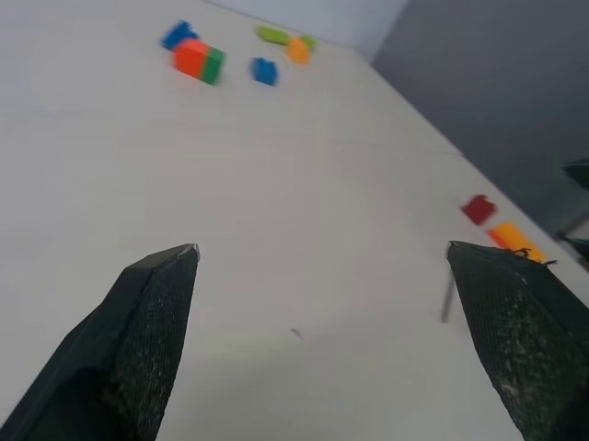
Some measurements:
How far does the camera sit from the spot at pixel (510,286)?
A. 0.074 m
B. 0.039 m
A
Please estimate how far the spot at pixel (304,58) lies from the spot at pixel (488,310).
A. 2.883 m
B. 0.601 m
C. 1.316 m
B
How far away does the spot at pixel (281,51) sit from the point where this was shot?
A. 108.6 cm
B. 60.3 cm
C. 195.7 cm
B
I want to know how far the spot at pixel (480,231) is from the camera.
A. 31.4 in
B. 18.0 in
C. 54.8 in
B
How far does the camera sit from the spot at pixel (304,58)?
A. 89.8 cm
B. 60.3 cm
B
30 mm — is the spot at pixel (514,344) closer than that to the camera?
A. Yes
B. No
B
